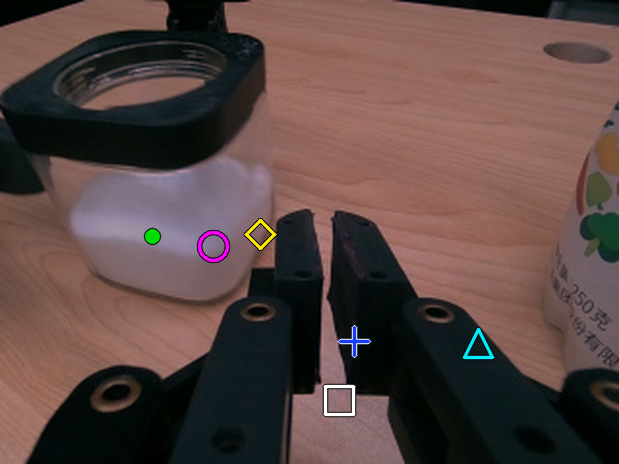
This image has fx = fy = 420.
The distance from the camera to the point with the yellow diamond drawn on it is 18 cm.
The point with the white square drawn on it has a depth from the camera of 14 cm.
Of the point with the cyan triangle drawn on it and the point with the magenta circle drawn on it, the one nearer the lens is the point with the cyan triangle drawn on it.
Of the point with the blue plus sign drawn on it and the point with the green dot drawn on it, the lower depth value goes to the point with the blue plus sign drawn on it.
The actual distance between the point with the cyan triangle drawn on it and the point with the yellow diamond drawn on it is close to 13 cm.
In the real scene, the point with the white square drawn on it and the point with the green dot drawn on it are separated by 9 cm, point to point.
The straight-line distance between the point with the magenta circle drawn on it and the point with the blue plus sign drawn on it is 9 cm.
